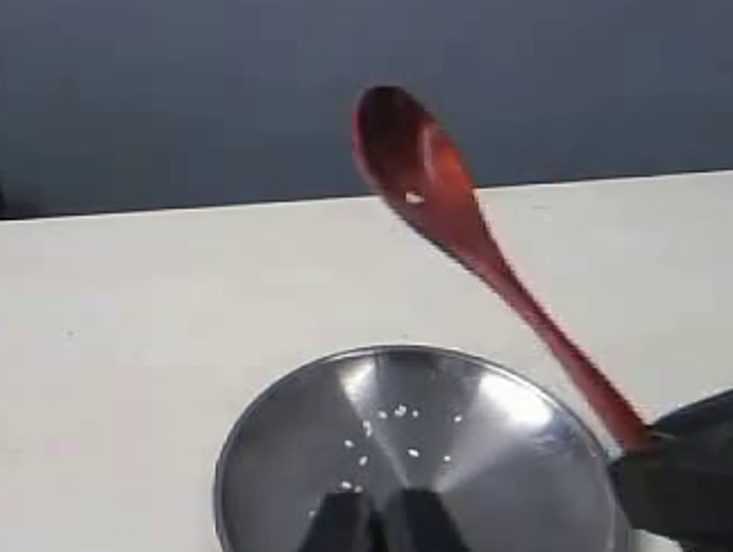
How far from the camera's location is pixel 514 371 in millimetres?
645

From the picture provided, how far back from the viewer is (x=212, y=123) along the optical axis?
41.69 inches

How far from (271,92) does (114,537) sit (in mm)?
595

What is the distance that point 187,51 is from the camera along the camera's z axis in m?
0.999

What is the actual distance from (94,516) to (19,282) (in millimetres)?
184

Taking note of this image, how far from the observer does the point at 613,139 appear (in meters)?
1.178

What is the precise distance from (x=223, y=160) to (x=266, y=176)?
4.9 cm

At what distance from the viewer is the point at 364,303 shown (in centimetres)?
67.9

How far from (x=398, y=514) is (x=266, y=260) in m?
0.599

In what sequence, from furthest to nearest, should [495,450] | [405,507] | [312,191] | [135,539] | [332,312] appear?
1. [312,191]
2. [332,312]
3. [495,450]
4. [135,539]
5. [405,507]

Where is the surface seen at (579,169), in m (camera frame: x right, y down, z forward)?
(0.229, -0.114, 1.197)

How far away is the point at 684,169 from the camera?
122.7cm

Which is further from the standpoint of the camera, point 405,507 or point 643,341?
point 643,341

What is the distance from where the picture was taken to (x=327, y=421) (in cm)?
58.8

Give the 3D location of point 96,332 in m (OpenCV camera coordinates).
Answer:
(-0.154, 0.032, 0.639)

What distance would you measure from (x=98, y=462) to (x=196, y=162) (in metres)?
0.561

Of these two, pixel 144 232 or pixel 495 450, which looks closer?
pixel 495 450

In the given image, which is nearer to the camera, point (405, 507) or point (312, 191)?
point (405, 507)

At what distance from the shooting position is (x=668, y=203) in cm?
79.2

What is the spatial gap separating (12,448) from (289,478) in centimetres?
14.2

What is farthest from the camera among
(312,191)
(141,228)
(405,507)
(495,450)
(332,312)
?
(312,191)

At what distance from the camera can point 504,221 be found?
75.7 centimetres

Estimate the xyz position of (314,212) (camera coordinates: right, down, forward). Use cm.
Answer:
(-3.5, -4.2, 74.4)
